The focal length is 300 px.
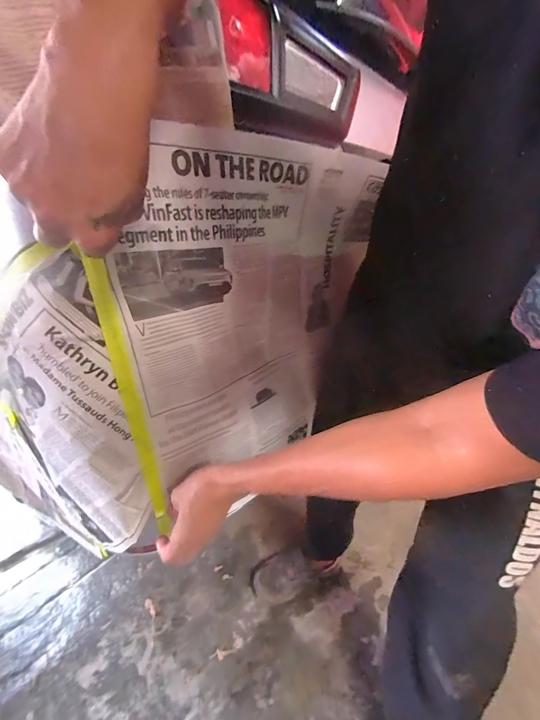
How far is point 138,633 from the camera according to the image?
0.72 metres

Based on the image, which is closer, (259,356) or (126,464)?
(126,464)

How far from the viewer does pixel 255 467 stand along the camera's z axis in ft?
1.17

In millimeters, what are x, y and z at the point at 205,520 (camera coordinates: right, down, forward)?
(-81, 201, 377)

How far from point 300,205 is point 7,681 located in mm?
1101

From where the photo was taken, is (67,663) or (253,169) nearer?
(253,169)

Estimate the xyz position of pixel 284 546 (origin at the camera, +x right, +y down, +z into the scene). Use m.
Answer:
(0.044, 0.563, 0.907)

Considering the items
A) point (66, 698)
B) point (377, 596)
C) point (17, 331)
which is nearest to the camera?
point (17, 331)

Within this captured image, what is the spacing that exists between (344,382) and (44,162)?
1.629 feet

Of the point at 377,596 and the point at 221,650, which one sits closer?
the point at 221,650

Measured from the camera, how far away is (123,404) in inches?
14.19

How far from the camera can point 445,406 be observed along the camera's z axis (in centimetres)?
25.2

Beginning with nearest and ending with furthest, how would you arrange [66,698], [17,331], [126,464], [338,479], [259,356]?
[338,479], [17,331], [126,464], [259,356], [66,698]

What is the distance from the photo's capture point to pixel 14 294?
0.32 m

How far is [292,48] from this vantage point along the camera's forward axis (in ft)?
1.25

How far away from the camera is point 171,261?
363 millimetres

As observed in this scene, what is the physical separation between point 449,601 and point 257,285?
54.4 cm

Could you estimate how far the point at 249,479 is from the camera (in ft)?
1.15

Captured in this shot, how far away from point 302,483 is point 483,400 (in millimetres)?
186

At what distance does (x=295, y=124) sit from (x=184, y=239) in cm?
23.2

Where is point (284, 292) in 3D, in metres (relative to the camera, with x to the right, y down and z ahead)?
(0.025, -0.113, 0.506)

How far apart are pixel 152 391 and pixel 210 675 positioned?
710 mm

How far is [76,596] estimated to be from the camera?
790 mm
